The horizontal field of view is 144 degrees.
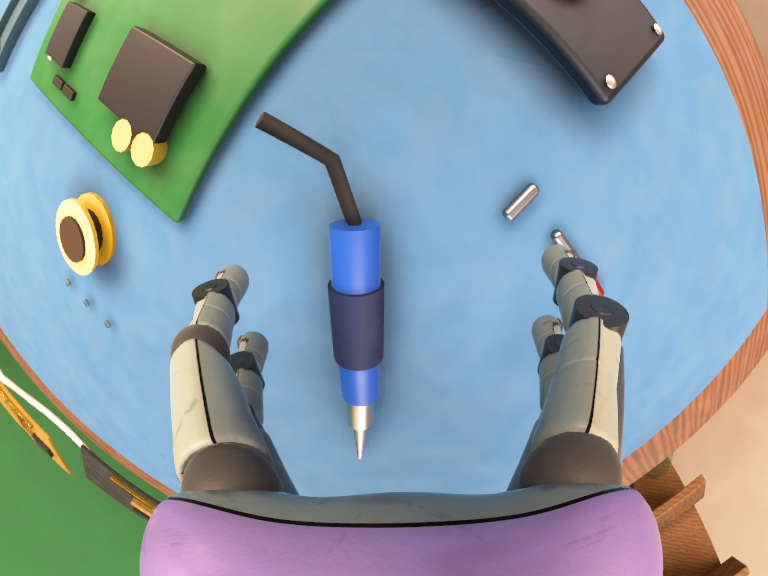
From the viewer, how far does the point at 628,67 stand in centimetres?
10.0

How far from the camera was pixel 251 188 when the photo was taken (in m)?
0.168

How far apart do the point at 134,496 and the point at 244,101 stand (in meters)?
0.782

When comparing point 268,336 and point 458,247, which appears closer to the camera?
point 458,247

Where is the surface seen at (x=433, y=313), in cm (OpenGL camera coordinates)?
(3.3, -1.7, -20.2)

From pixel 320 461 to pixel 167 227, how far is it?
0.885ft

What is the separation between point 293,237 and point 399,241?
0.213 feet

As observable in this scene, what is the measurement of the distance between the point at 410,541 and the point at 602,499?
0.99 inches

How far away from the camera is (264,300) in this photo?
20.2 centimetres

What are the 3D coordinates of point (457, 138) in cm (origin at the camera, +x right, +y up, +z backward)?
(4.1, 8.3, -15.3)

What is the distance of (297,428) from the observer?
263mm

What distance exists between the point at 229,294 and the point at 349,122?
0.363 feet

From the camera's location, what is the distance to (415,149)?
157 millimetres

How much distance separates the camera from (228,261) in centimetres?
18.9

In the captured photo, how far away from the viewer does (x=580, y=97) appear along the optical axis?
0.439ft

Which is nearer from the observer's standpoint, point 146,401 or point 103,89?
point 103,89

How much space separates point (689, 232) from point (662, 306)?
0.071 m

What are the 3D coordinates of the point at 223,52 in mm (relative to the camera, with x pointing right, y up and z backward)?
(-91, 134, -121)

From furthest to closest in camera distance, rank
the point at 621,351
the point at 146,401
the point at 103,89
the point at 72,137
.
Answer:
the point at 146,401 > the point at 72,137 > the point at 103,89 > the point at 621,351

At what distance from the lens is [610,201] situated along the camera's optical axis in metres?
0.161

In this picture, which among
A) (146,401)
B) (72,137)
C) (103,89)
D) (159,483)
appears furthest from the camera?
(159,483)

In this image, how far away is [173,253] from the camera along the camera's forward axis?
187 millimetres

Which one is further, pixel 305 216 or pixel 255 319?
pixel 255 319
